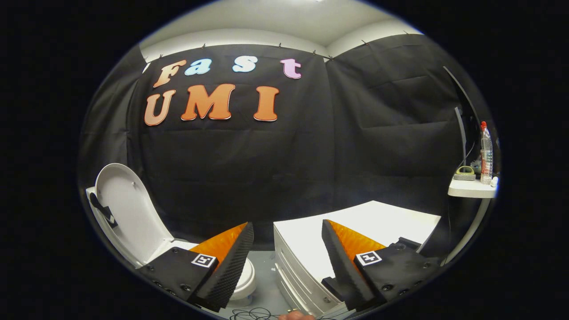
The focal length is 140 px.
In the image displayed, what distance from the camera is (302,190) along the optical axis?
1269 millimetres

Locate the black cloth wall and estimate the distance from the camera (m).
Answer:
[275, 169], 1.192 m

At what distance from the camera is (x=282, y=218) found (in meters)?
1.223

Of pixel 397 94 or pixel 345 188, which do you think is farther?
pixel 345 188

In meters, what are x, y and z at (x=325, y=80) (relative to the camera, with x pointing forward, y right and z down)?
(1.291, 0.406, -1.028)

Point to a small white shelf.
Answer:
(471, 189)

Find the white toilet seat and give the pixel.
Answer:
[245, 278]

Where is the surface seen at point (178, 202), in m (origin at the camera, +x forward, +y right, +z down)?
(0.958, -1.001, 0.425)

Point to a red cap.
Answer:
(483, 125)

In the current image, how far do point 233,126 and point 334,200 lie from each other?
1.225 m

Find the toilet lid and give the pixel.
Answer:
[126, 209]

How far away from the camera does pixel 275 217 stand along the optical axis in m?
1.205

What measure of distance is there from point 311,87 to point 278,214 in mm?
1444

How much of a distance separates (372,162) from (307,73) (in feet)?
3.948

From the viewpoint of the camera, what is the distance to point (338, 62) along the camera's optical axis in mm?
1205

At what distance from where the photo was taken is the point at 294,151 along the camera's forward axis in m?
1.229

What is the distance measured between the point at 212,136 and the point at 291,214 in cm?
104.2

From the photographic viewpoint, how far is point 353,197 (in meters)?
1.193

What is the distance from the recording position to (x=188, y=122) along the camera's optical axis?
0.942m

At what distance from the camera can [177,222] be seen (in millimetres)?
949

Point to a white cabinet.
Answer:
(391, 222)
